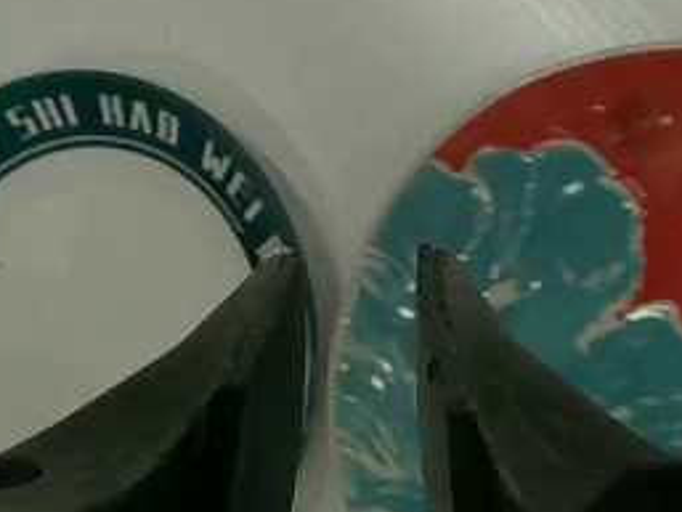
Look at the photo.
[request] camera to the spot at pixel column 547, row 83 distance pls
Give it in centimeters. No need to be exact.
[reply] 31 cm.
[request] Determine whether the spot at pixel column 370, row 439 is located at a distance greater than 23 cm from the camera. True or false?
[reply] True.
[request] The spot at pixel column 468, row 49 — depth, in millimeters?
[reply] 346 mm.
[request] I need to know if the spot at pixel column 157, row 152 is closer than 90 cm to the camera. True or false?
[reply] True.
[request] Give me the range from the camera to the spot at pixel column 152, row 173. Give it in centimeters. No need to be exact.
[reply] 38 cm.
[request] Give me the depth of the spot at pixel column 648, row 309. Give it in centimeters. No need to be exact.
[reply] 32 cm.
